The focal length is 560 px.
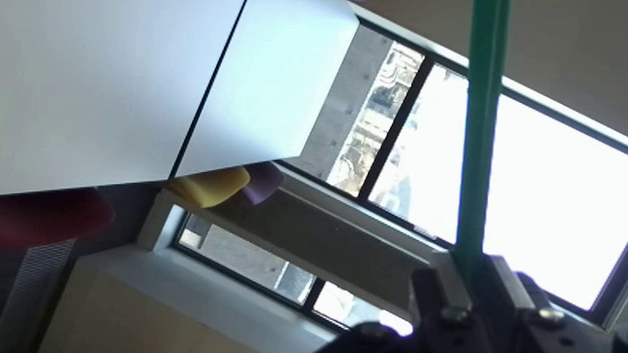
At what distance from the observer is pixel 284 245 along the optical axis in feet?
10.457

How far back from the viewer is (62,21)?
2.899 ft

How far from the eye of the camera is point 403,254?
121.63 inches

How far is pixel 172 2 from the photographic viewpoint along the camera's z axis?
1150mm

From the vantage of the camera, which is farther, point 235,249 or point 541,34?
point 235,249

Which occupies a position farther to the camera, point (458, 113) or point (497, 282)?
point (458, 113)

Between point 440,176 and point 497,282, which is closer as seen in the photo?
point 497,282

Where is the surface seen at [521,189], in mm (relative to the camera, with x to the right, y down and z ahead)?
(1250, 76, 3289)

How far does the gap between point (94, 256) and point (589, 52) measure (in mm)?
2900

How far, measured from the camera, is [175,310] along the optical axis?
9.296 feet

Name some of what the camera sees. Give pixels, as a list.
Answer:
- green plastic hanger (486,91)

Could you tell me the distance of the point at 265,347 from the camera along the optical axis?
111.48 inches

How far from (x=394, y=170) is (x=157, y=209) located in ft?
4.846

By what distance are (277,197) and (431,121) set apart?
105.0 cm

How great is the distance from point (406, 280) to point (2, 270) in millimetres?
1932

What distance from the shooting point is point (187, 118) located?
1.459 metres

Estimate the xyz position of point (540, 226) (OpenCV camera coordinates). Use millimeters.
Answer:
(1366, 302, 3270)

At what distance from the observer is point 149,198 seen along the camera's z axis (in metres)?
3.453
